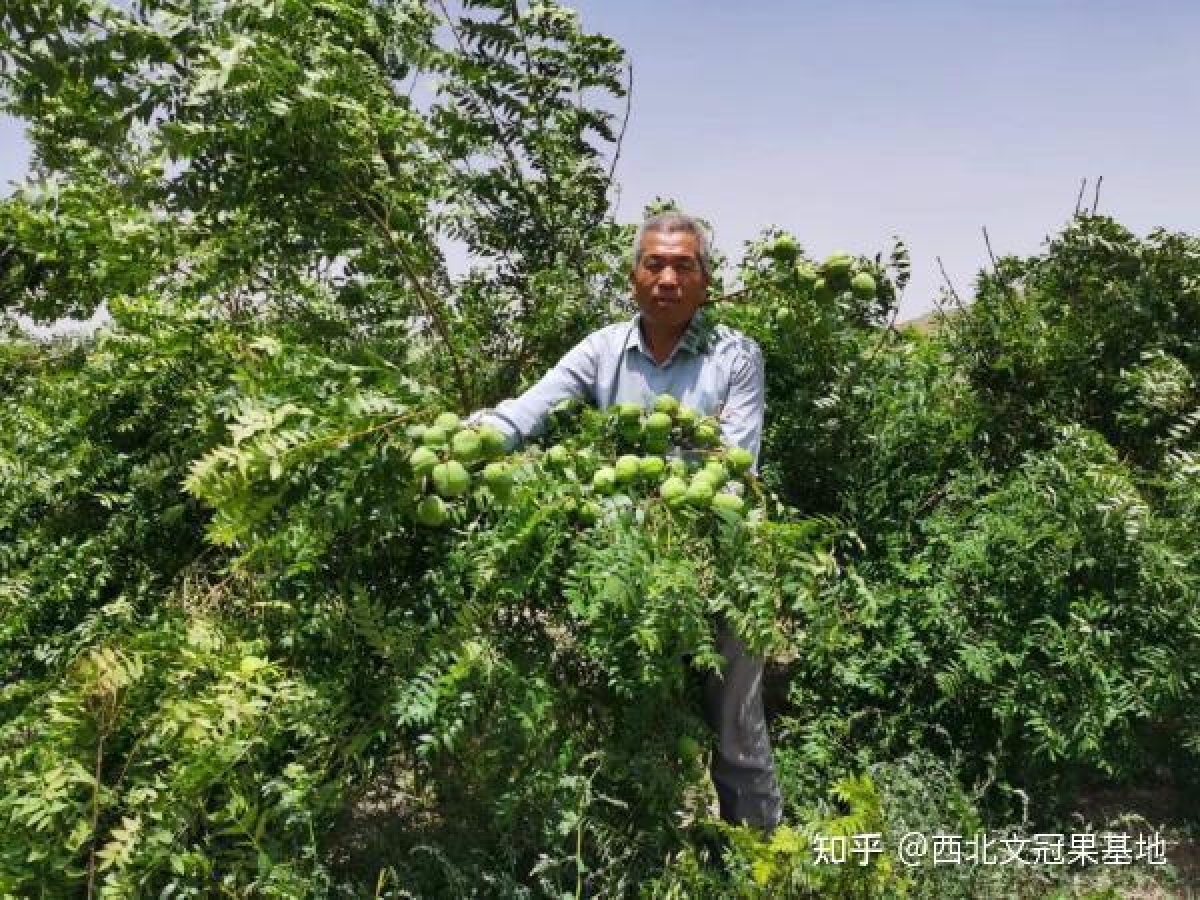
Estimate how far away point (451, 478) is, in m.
2.02
